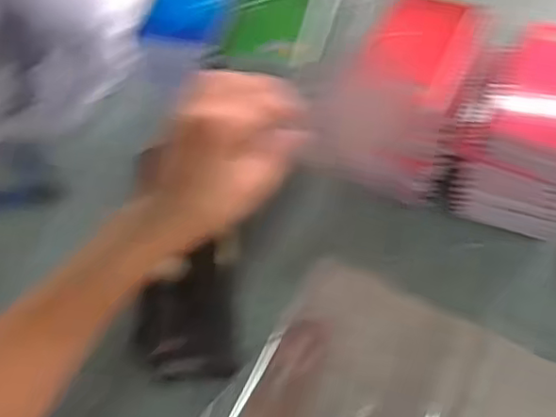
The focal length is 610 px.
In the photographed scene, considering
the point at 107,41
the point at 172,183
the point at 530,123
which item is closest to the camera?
the point at 172,183

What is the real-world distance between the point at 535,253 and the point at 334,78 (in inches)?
10.05

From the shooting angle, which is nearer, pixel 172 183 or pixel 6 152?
pixel 172 183

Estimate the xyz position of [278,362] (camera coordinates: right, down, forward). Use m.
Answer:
(0.001, 0.141, 0.566)

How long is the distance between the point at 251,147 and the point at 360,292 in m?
0.251

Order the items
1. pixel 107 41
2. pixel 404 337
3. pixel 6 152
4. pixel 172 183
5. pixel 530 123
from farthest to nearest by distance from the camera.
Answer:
pixel 6 152
pixel 107 41
pixel 404 337
pixel 530 123
pixel 172 183

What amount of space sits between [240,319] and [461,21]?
34.1cm

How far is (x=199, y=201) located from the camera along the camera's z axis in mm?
382

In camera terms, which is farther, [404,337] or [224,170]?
[404,337]

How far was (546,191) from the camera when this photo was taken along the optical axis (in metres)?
0.504

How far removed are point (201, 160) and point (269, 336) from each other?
25.0 centimetres

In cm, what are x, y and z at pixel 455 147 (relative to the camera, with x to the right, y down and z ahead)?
(15.4, -5.3, 51.9)

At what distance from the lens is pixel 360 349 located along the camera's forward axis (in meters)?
0.566

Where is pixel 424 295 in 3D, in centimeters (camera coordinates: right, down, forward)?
(14.6, 8.7, 59.9)

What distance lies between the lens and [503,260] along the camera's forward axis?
58.1 cm

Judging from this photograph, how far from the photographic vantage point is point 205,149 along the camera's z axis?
0.375 meters

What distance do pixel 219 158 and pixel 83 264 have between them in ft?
0.323

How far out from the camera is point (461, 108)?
0.502 m

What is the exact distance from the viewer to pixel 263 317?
0.581 metres

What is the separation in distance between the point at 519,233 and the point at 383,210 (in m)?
0.134

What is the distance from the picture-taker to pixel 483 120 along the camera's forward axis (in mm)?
496

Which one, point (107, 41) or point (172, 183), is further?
point (107, 41)

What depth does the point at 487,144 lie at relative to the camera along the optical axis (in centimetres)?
50.3
